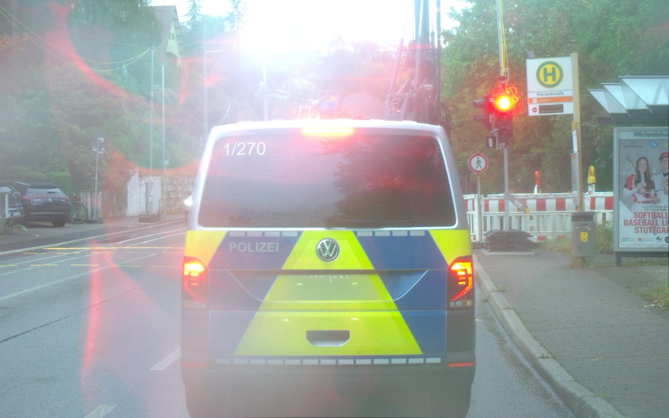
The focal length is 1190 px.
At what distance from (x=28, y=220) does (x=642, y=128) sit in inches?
893

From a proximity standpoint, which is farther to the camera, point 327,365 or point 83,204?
point 83,204

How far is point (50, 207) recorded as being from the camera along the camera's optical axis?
3647cm

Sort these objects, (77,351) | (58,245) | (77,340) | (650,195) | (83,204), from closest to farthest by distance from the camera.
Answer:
(77,351), (77,340), (650,195), (58,245), (83,204)

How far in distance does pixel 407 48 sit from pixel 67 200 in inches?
991

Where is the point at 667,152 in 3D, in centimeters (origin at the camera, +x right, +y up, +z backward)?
(531, 83, -1893)

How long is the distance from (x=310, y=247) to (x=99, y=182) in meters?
36.4

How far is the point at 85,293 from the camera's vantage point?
16.2m

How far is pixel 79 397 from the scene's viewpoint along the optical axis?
871 cm

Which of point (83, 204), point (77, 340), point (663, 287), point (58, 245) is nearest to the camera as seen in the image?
point (77, 340)

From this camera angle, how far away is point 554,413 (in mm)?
8100

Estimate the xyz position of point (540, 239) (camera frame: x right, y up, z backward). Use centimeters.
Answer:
(418, -70, -2396)

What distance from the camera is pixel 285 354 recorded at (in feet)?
22.9

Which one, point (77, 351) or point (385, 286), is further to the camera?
point (77, 351)

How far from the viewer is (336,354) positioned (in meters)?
6.96

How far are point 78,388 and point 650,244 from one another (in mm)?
12238

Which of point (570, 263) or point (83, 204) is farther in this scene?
point (83, 204)

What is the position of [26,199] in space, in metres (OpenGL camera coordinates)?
(-8.95, 0.15, -34.94)

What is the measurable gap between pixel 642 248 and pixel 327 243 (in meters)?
13.0

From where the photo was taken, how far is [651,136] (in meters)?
19.0

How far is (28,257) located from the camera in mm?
23601

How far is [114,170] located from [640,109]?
2945 cm

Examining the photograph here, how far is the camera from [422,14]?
2279 inches
